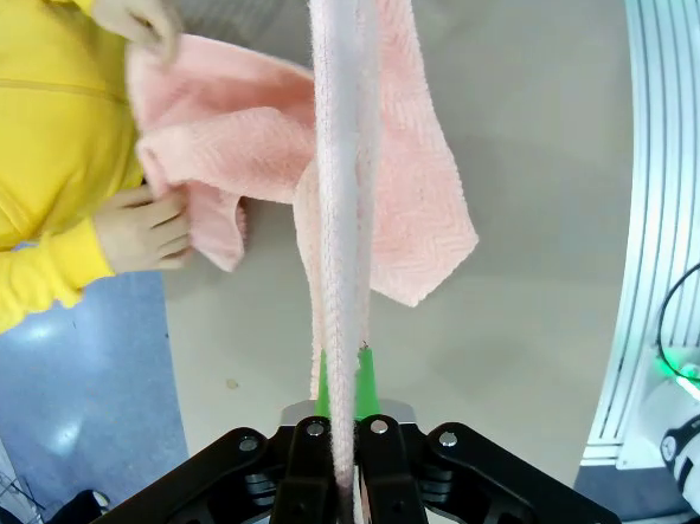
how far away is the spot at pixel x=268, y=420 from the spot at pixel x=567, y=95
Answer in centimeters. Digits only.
57.0
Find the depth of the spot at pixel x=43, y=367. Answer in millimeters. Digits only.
1951
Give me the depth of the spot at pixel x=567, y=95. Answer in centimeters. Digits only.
40.6
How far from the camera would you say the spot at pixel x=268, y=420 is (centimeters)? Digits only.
57.8
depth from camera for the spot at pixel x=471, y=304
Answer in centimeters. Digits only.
48.0
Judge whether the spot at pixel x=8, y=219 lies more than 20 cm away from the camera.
yes
